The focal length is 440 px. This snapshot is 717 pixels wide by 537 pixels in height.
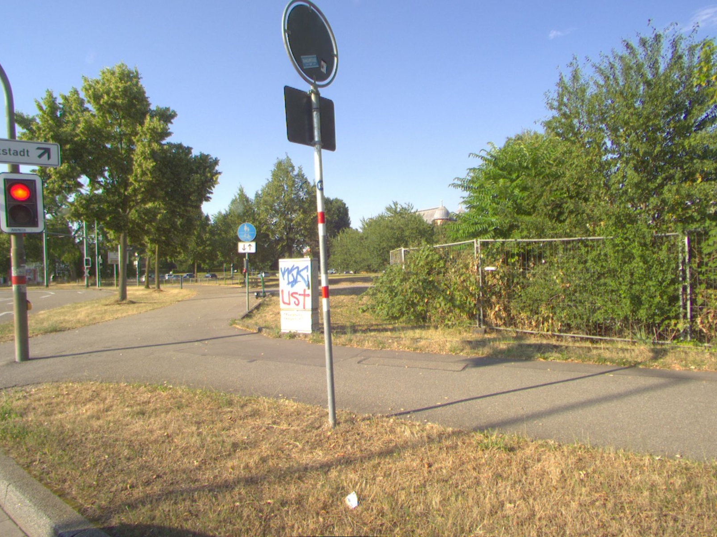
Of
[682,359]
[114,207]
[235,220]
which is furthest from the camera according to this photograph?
[235,220]

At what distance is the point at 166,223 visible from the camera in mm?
26257

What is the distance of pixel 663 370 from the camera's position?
5679 mm

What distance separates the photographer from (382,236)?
6162 centimetres

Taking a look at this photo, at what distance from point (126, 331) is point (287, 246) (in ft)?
70.8

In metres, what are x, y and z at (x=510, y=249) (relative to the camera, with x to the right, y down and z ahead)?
(3.20, -0.38, 9.51)

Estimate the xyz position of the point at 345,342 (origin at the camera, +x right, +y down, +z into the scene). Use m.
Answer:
(-0.24, 1.29, 7.95)

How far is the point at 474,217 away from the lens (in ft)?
34.4

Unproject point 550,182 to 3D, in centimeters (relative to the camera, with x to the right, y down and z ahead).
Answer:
(434, -187, 1022)

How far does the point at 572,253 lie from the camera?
8.57m

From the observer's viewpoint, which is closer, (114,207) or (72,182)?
(72,182)

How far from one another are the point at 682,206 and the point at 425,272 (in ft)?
17.5

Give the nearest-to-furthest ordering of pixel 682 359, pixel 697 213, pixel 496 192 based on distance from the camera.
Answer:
pixel 682 359, pixel 697 213, pixel 496 192

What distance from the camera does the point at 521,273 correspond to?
10525 mm

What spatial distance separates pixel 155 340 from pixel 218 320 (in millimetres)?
3058

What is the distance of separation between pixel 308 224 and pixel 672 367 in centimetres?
2513

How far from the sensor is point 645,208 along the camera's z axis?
8.02 metres

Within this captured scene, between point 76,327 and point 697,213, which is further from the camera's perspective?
point 76,327

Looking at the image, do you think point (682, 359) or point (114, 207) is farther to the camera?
point (114, 207)

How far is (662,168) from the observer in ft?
26.5

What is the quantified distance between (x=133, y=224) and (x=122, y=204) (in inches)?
138

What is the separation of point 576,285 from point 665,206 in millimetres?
1872

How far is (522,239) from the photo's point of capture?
9181 mm
